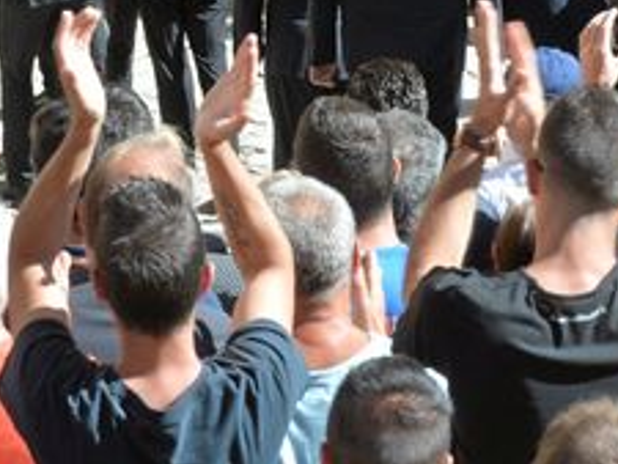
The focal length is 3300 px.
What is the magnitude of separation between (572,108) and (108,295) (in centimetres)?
117

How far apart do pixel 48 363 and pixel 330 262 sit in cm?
87

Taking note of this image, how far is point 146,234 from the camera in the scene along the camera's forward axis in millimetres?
5500

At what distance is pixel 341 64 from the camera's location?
11.4 metres

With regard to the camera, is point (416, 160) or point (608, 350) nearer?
point (608, 350)

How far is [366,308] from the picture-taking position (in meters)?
6.35

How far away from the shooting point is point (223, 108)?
6.01m

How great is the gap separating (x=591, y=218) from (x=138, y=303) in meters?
1.13

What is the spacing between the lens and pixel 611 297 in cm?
610

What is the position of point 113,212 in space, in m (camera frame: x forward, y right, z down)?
(5.60, -0.33, -0.03)

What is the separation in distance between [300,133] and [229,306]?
404mm

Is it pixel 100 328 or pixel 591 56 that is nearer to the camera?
pixel 100 328

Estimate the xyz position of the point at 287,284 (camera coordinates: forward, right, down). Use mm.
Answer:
(5724, -38, 90)

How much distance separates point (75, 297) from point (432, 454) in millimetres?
1588

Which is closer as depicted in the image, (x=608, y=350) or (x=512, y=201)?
(x=608, y=350)

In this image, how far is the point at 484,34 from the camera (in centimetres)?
753

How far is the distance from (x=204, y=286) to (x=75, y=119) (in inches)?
18.6

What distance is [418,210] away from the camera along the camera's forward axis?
305 inches

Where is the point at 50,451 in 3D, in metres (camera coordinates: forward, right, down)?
(5.47, -0.43, 0.36)

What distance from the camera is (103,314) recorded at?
21.3 feet

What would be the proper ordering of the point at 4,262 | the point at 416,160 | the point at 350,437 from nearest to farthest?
the point at 350,437 → the point at 4,262 → the point at 416,160

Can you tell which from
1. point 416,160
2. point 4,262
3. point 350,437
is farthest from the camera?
point 416,160

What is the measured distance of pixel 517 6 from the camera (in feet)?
37.2
